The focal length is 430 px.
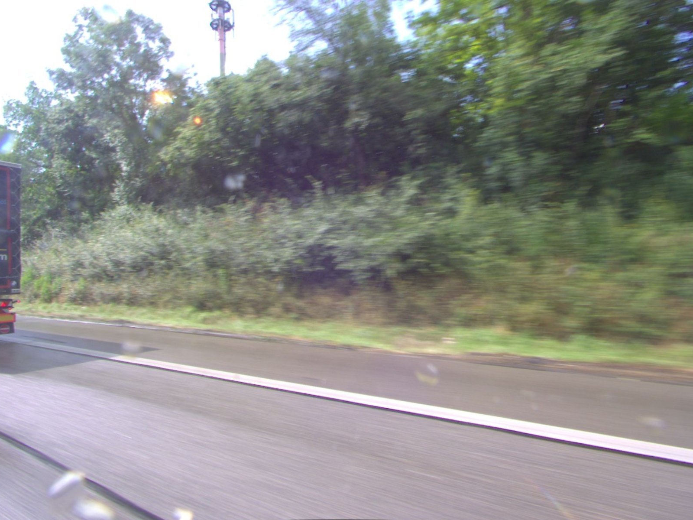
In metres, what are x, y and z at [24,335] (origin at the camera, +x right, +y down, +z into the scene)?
(-7.42, 1.68, 9.61)

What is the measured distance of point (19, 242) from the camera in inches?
371

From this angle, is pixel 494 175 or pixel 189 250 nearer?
pixel 494 175

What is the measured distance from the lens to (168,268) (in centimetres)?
1803

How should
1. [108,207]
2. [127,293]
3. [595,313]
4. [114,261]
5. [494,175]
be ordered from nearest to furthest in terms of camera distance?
[595,313], [494,175], [127,293], [114,261], [108,207]

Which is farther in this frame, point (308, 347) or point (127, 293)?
point (127, 293)

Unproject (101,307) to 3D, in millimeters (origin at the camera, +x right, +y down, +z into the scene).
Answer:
(-10668, 1969, 18211)

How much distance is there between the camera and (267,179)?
868 inches

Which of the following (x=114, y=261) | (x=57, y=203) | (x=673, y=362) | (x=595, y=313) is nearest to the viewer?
(x=673, y=362)

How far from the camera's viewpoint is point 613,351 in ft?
28.0

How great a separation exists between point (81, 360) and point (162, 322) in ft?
21.0

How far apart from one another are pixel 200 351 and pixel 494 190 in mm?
9400

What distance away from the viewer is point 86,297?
19728mm

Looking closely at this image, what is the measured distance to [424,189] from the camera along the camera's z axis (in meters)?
15.4

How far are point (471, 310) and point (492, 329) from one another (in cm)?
68

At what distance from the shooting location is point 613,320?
29.6 ft

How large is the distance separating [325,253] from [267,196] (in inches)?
308

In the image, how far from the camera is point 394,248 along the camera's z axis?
11741 millimetres

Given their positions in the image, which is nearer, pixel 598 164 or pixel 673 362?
pixel 673 362

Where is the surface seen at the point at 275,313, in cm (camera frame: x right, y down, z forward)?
(-228, 166, 1360)

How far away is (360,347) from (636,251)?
6.59 m

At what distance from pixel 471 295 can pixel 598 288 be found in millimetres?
2840

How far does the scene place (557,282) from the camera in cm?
969
